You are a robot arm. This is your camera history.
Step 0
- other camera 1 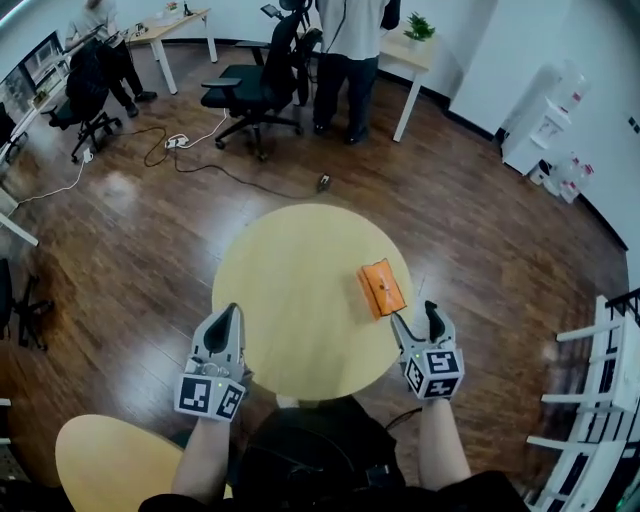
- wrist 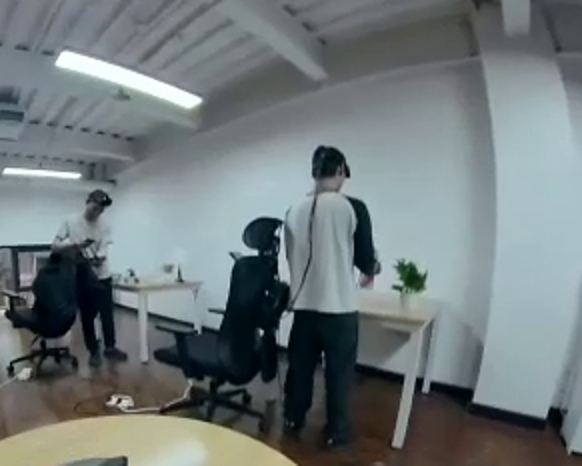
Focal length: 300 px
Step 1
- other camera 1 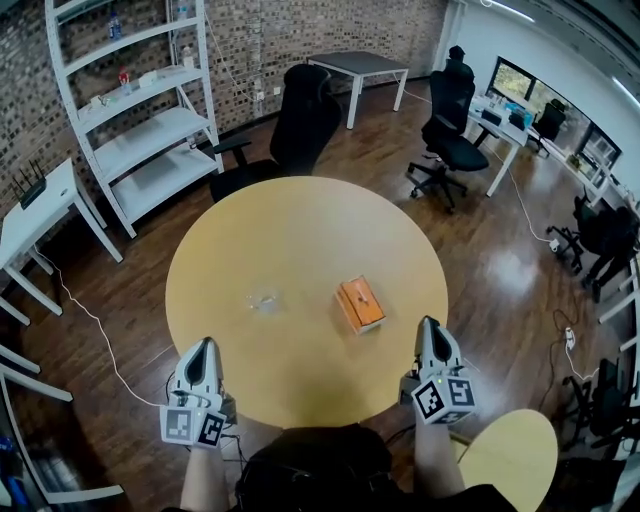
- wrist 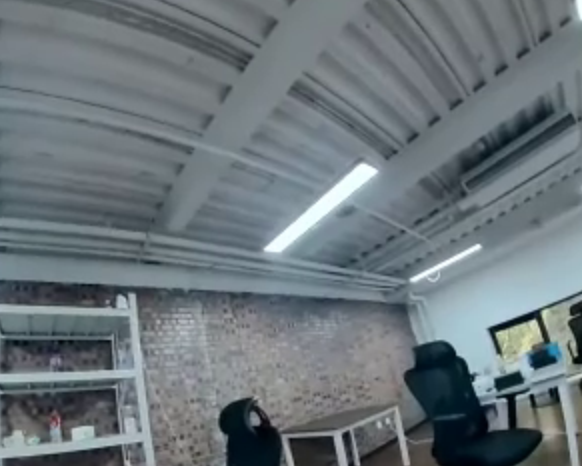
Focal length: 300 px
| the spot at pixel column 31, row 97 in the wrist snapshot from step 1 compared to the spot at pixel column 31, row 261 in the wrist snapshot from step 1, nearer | The spot at pixel column 31, row 97 in the wrist snapshot from step 1 |
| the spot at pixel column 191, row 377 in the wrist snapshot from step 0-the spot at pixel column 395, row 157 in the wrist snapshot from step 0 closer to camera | The spot at pixel column 191, row 377 in the wrist snapshot from step 0 |
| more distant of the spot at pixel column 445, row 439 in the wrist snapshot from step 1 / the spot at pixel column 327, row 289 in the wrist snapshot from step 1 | The spot at pixel column 327, row 289 in the wrist snapshot from step 1 |
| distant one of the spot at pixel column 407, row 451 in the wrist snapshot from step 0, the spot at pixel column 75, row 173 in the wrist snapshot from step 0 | The spot at pixel column 75, row 173 in the wrist snapshot from step 0 |
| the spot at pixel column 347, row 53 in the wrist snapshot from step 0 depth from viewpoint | 2.57 meters |
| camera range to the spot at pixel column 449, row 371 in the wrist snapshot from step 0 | 2.07 meters |
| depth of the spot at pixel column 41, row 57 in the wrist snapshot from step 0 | 2.03 meters |
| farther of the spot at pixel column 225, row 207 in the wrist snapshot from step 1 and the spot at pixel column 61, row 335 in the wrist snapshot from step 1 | The spot at pixel column 225, row 207 in the wrist snapshot from step 1 |
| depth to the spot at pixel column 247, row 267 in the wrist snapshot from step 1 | 3.11 meters |
